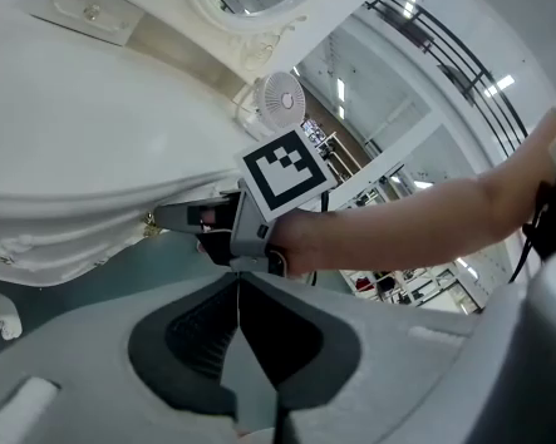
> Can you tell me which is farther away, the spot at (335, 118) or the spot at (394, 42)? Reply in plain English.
Of the spot at (335, 118) and the spot at (394, 42), the camera is farther from the spot at (335, 118).
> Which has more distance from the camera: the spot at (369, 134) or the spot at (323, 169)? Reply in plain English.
Checking the spot at (323, 169) against the spot at (369, 134), the farther from the camera turns out to be the spot at (369, 134).
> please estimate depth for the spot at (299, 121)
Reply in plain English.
Judging by eye, the spot at (299, 121) is 44.2 cm from the camera.
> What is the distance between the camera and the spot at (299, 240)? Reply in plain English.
The spot at (299, 240) is at a depth of 17.4 cm.
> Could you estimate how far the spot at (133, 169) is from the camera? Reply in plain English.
From the lens, the spot at (133, 169) is about 11.9 cm away.
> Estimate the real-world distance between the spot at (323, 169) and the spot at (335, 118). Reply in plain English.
The spot at (323, 169) and the spot at (335, 118) sit about 491.8 cm from each other.
